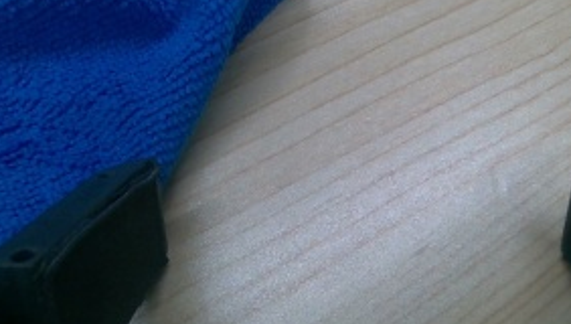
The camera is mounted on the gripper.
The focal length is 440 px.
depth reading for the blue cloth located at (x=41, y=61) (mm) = 100
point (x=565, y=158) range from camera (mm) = 104
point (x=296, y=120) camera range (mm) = 114
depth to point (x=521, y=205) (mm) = 100
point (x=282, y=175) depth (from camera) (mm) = 107
